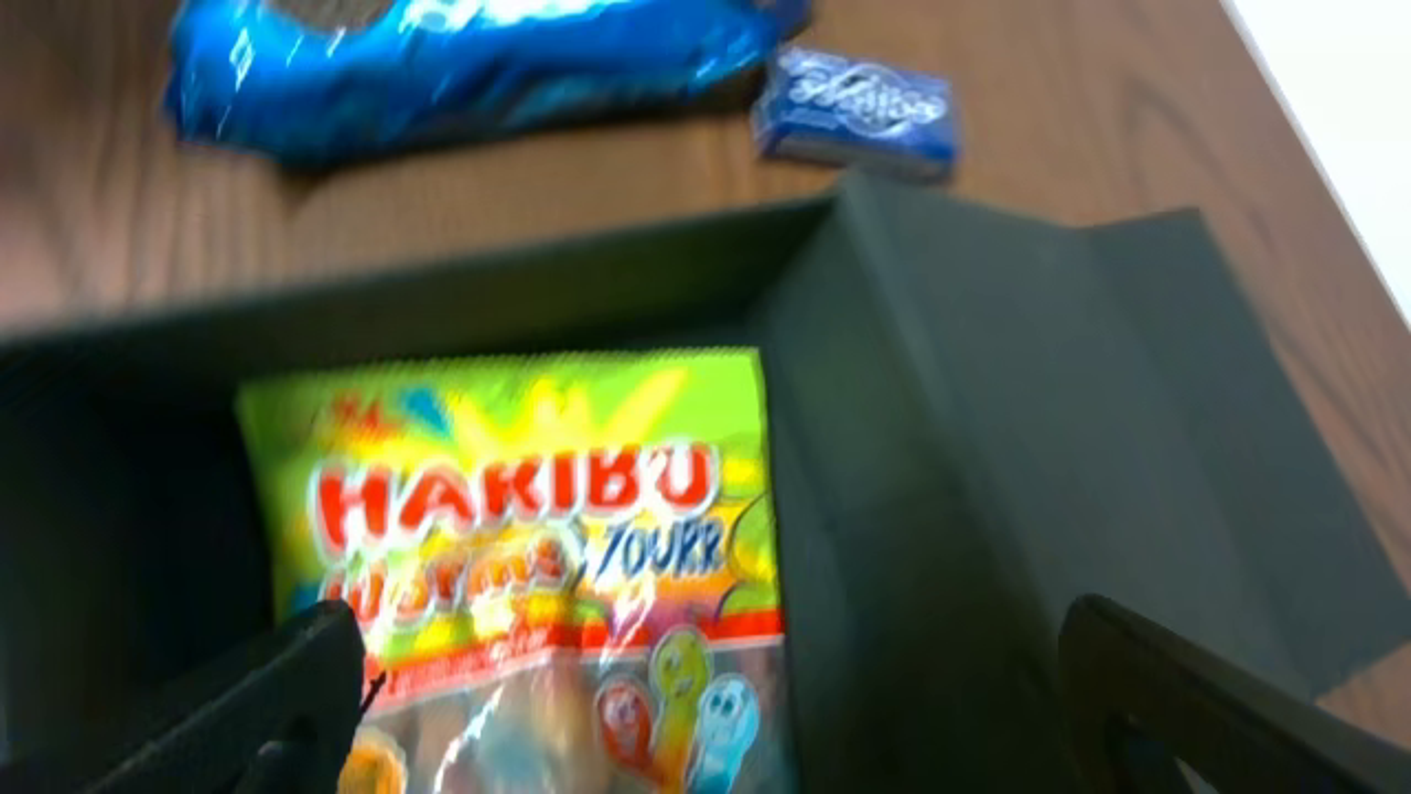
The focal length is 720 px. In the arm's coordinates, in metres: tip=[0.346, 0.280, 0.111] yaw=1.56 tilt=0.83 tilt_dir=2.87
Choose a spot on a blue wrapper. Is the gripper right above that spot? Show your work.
Blue wrapper: pixel (849, 111)
Going straight down, the gripper lands at: (594, 659)
Gap right in the picture ≈ 0.083 m
Gap up in the picture ≈ 0.191 m
Picture right, in the arm's axes = (cos(yaw), sin(yaw)) = (cos(1.56), sin(1.56)) = (0.011, 1.000)
Picture up, in the arm's axes = (-sin(yaw), cos(yaw)) = (-1.000, 0.011)
Move = gap right · picture right + gap up · picture up = 0.083 · (0.011, 1.000) + 0.191 · (-1.000, 0.011) = (-0.190, 0.085) m
Goal = tip + move = (0.346, 0.280) + (-0.190, 0.085) = (0.156, 0.365) m
Length of the move = √((-0.190)² + 0.085²) = 0.208 m
Lined up (within 0.02 m)? 0.208 ≥ 0.02, so no
